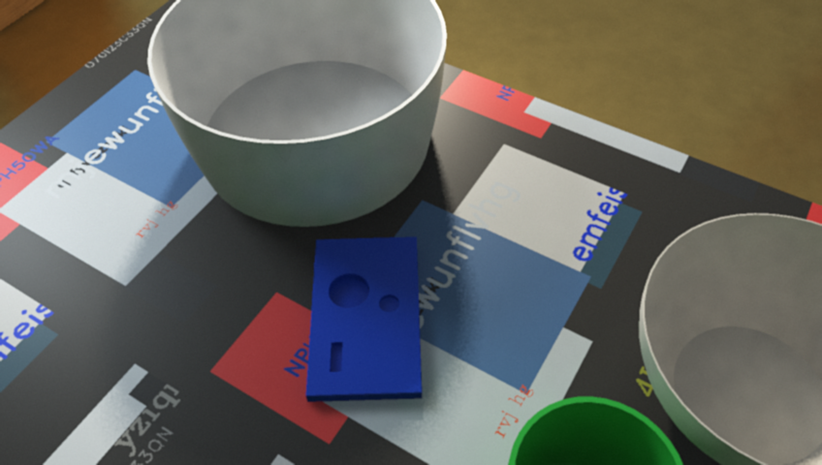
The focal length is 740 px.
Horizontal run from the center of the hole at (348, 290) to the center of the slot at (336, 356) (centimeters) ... 5.2 cm
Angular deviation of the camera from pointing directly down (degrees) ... 37 deg
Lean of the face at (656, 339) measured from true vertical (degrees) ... 34 deg
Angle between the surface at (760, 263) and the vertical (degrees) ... 25 deg
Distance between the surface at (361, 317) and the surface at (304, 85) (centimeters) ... 24.8 cm
